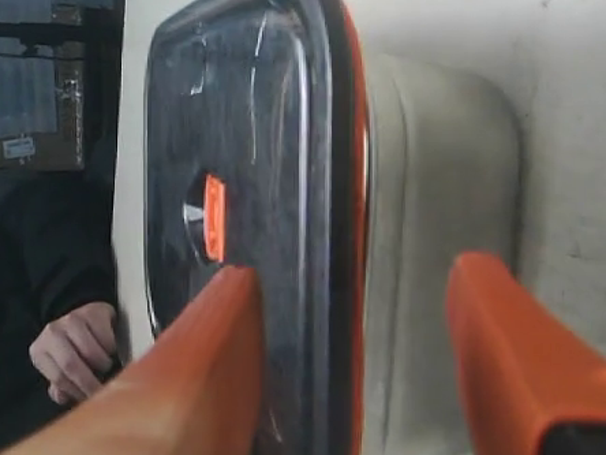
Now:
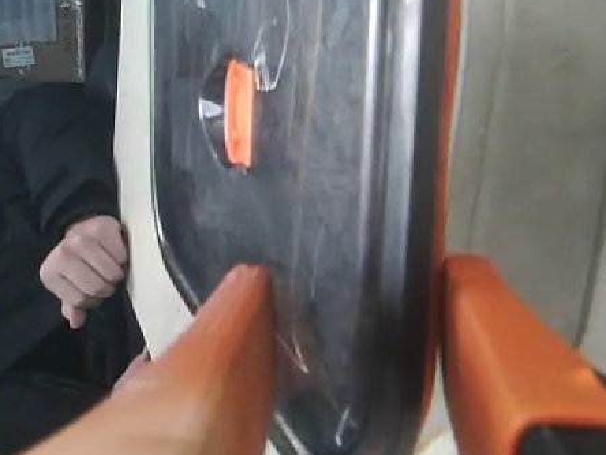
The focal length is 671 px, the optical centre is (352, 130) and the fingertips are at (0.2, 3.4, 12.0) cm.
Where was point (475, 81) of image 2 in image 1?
[387, 195]
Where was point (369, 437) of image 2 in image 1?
out of view
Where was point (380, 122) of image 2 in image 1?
[309, 233]
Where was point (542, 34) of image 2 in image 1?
[442, 149]
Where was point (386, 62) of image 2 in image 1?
[311, 189]
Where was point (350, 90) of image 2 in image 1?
[289, 208]
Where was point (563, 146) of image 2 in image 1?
[470, 240]
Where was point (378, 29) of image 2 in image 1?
[306, 163]
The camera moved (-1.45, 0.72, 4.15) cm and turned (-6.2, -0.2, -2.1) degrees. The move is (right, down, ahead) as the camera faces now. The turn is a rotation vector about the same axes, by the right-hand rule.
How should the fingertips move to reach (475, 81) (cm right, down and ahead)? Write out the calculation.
In image 1: (387, 195)
Lens distortion: small
With the camera's turn undone = (387, 195) rotated by (6.2, 0.2, 2.1) degrees = (388, 123)
Shift in x = 388 - 475 = -87 px
Pixels from centre = 388 - 352 = 36 px
Depth = (focal length · move right - pixels from centre · move ahead) / shift = (671 · (-1.45) - 36 · 4.15) / (-87) = (-972.95 - 149.4) / (-87) = -1122.35 / (-87) = 12.9 cm
Right of the camera = (x - centre x) · depth / focal length = (475 - 352) · 12.9 / 671 = 2.4 cm
Down from the camera = (y - centre y) · depth / focal length = (81 - 130) · 12.9 / 671 = -0.9 cm
From the fingertips = (right, down, depth) - fingertips = (2.4, -0.9, 12.9) - (0.2, 3.4, 12.0) = (2.2, -4.3, 0.9) cm
Between the fingers? no
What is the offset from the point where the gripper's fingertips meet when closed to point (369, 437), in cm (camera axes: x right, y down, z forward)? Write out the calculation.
In image 1: out of view, so can't triangulate
Estimated depth ≈ 11.4 cm
Right of the camera = (x - centre x) · depth / focal length = (369 - 352) · 11.4 / 671 = 0.3 cm
Down from the camera = (y - centre y) · depth / focal length = (437 - 130) · 11.4 / 671 = 5.2 cm
From the fingertips = (right, down, depth) - fingertips = (0.3, 5.2, 11.4) - (0.2, 3.4, 12.0) = (0.1, 1.8, -0.6) cm
Between the fingers? maybe
